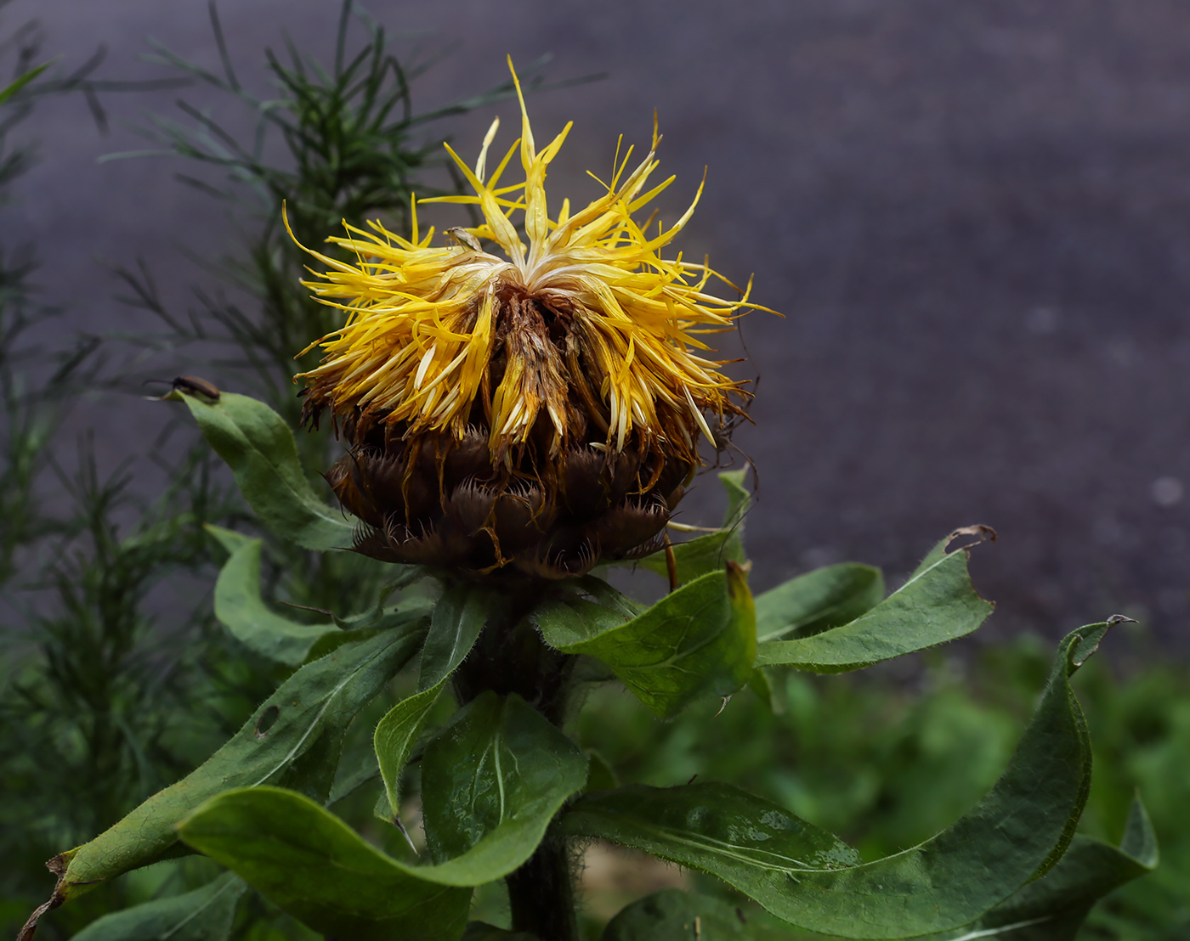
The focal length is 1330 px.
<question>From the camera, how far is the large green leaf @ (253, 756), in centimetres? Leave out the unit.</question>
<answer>17.3</answer>
